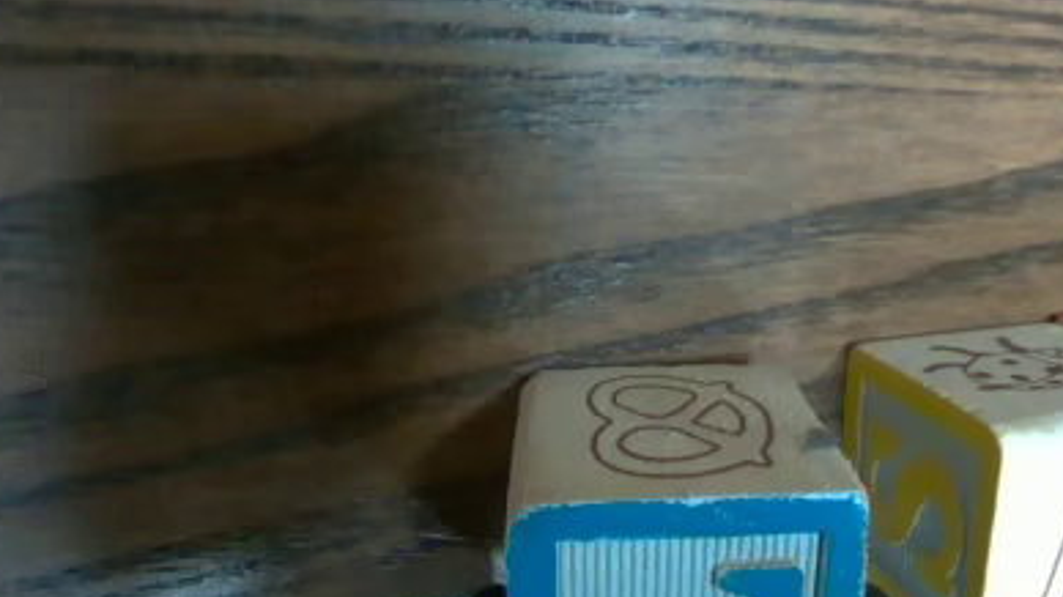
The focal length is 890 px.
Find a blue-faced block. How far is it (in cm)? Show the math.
Pixel: (689, 505)
Opposite edges: (510, 583), (864, 583)
Apparent size = 864 − 510 = 354 px
Actual size ≈ 3.0 cm
Depth = focal length × actual size ÷ apparent size = 890 × 3.0 ÷ 354 = 7.5 cm
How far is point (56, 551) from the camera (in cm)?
8.8
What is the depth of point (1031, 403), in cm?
9.0
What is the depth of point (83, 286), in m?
0.082
